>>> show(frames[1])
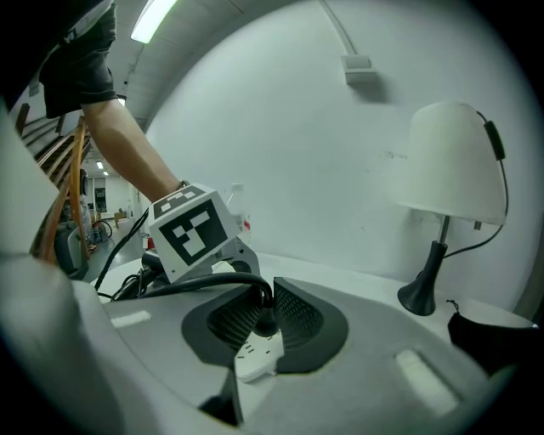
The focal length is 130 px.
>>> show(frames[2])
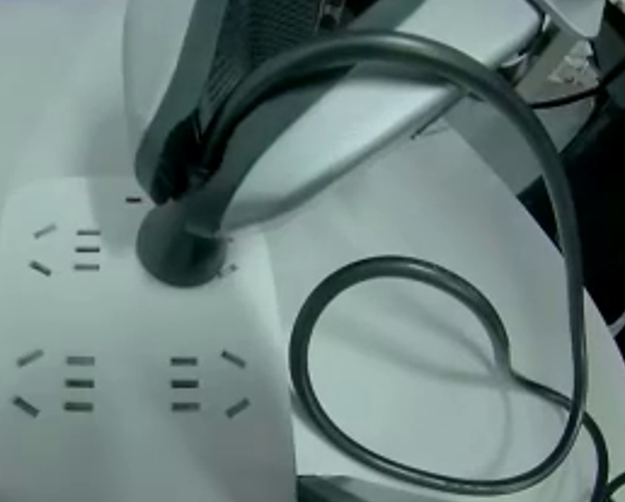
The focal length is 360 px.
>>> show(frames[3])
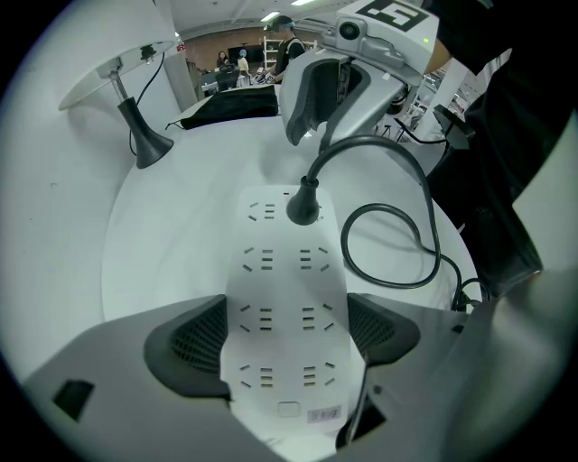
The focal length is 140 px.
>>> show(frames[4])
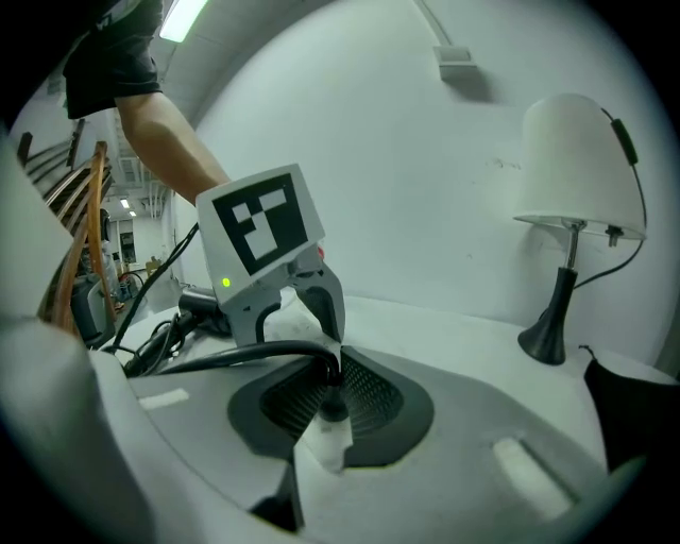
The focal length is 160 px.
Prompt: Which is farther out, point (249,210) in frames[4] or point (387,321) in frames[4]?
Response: point (387,321) in frames[4]

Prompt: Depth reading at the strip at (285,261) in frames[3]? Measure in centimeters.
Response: 9.3cm

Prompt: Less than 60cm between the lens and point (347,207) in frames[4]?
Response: yes

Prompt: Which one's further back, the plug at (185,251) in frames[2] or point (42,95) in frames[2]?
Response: point (42,95) in frames[2]

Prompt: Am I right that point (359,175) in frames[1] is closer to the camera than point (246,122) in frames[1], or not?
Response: yes

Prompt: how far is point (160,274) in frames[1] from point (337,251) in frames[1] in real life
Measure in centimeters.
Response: 44.4cm

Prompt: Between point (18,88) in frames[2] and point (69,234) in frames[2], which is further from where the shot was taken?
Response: point (18,88) in frames[2]

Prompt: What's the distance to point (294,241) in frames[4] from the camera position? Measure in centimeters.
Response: 11.0cm

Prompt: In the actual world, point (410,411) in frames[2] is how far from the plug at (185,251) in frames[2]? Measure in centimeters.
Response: 11.4cm

